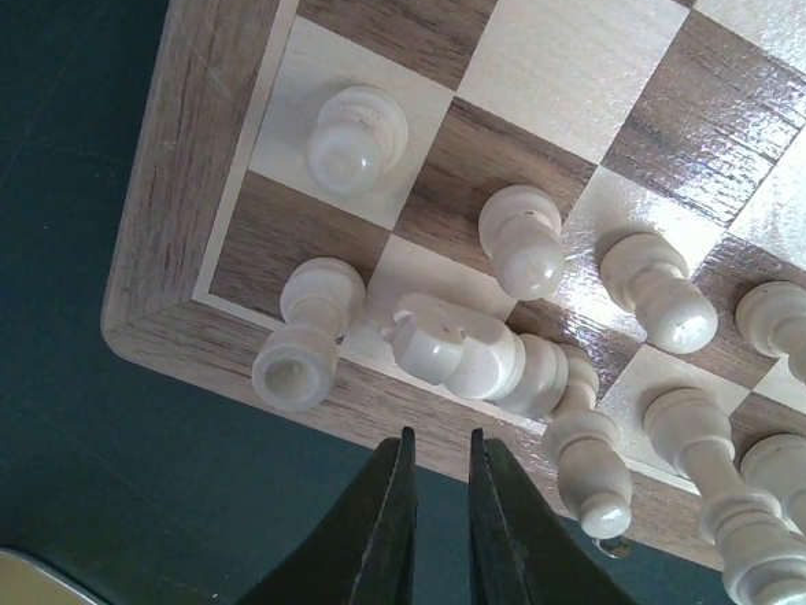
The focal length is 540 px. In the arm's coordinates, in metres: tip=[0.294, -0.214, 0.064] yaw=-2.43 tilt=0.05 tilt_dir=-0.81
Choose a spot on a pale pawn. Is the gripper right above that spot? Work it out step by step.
Pale pawn: at (644, 275)
Going straight down, the gripper lands at: (445, 370)
Gap right in the picture ≈ 0.037 m
Gap up in the picture ≈ 0.029 m
Picture right, in the arm's axes = (cos(yaw), sin(yaw)) = (cos(-2.43), sin(-2.43)) = (-0.757, -0.653)
Picture up, in the arm's axes = (-sin(yaw), cos(yaw)) = (0.653, -0.757)
Move = gap right × picture right + gap up × picture up = 0.037 × (-0.757, -0.653) + 0.029 × (0.653, -0.757) = (-0.009, -0.046) m
Target = tip + move = (0.294, -0.214) + (-0.009, -0.046) = (0.285, -0.260) m
Distance to move = √((-0.009)² + (-0.046)²) = 0.047 m
Lined up (within 0.02 m)? 0.047 ≥ 0.02, so no
